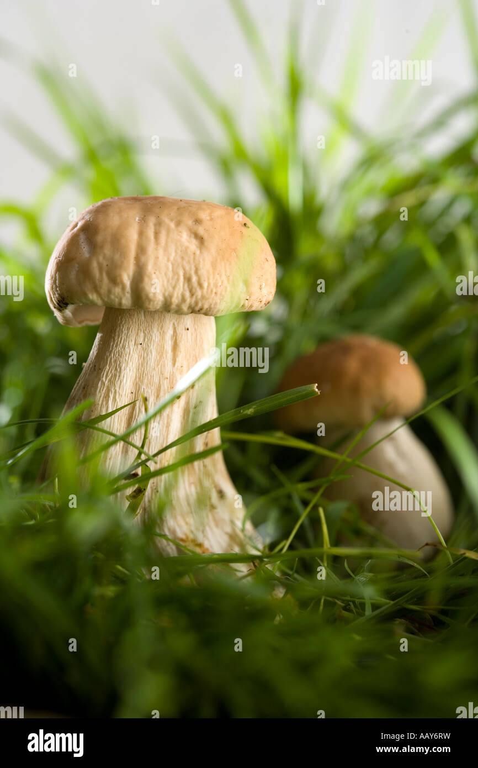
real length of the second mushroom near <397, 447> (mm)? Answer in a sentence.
That's around 110 mm.

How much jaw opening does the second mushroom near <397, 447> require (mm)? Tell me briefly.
57 mm

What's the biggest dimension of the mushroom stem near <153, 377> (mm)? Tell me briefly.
Roughly 90 mm.

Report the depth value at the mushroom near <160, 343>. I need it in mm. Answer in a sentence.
I'd say 265 mm.

